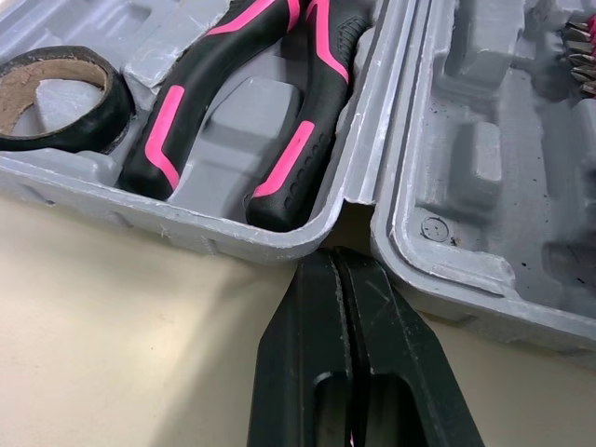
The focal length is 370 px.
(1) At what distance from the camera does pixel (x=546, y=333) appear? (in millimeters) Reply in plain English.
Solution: Measured from the camera, pixel (x=546, y=333) is 77 millimetres away.
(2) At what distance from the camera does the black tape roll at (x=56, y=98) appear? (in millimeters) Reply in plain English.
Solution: Measured from the camera, the black tape roll at (x=56, y=98) is 111 millimetres away.
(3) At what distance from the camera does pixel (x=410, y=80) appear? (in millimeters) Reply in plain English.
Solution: Measured from the camera, pixel (x=410, y=80) is 109 millimetres away.
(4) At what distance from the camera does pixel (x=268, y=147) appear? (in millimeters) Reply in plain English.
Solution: Measured from the camera, pixel (x=268, y=147) is 107 millimetres away.
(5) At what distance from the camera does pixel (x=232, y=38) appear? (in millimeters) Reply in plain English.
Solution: Measured from the camera, pixel (x=232, y=38) is 117 millimetres away.
